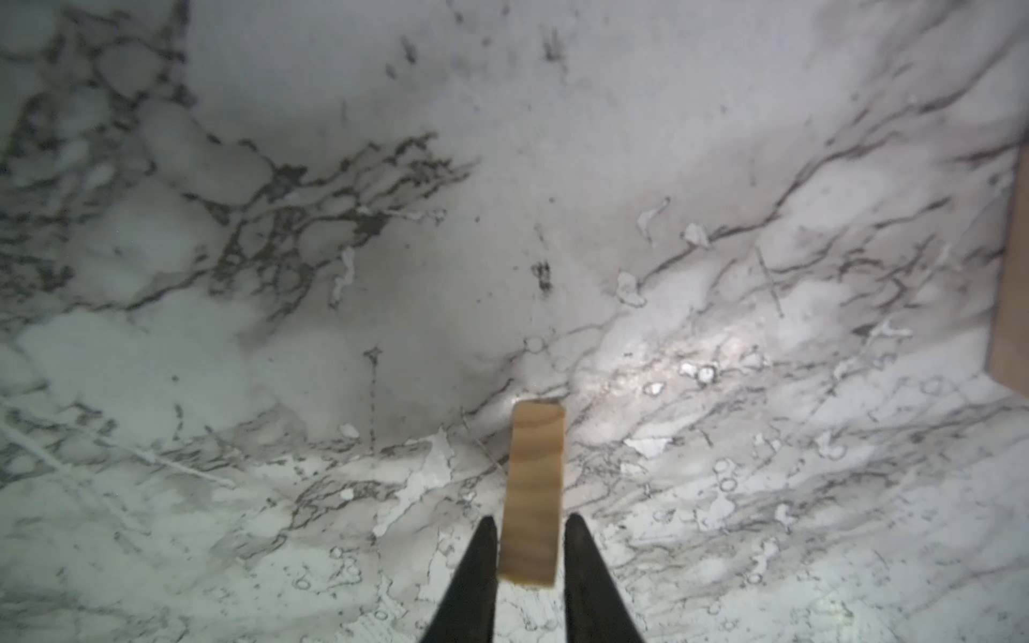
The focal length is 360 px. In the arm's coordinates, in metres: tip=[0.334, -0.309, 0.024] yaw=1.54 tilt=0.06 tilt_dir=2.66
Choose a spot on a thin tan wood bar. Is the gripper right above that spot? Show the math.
Thin tan wood bar: at (532, 478)
Spot straight below the gripper: (526, 537)
Offset right in the image ≈ 0.002 m
Offset up in the image ≈ 0.016 m
Image right, in the arm's axes = (cos(yaw), sin(yaw)) = (cos(1.54), sin(1.54)) = (0.031, 1.000)
Image up, in the arm's axes = (-sin(yaw), cos(yaw)) = (-1.000, 0.031)
Move = offset right · image right + offset up · image up = 0.002 · (0.031, 1.000) + 0.016 · (-1.000, 0.031) = (-0.016, 0.002) m
New position = tip + move = (0.334, -0.309) + (-0.016, 0.002) = (0.318, -0.307) m
Distance to move = √((-0.016)² + 0.002²) = 0.016 m
Lined up (within 0.02 m)? 0.016 < 0.02, so yes
